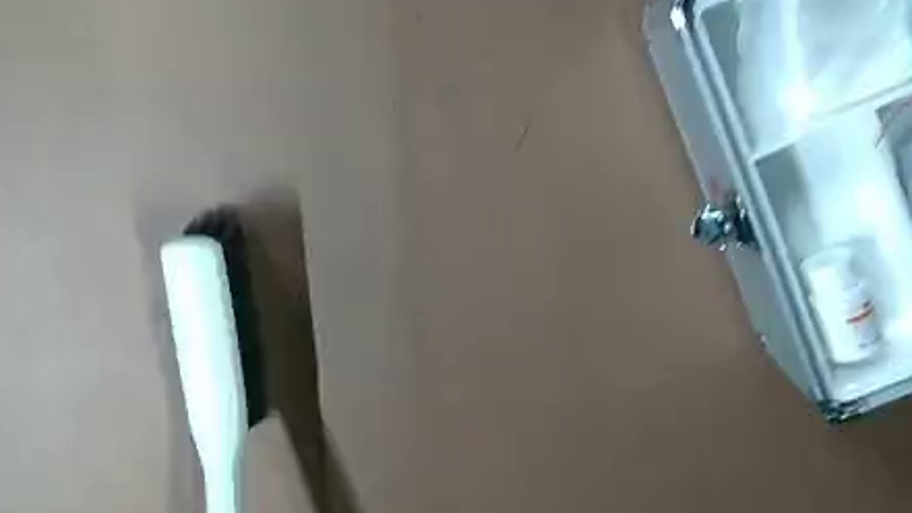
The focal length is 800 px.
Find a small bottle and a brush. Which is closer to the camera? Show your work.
Small bottle: at (838, 288), depth ≈ 43.3 cm
Brush: at (205, 265), depth ≈ 48.5 cm
Comparison: 43.3 < 48.5
Answer: small bottle
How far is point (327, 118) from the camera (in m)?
0.518
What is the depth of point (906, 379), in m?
0.438
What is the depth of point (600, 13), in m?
0.503
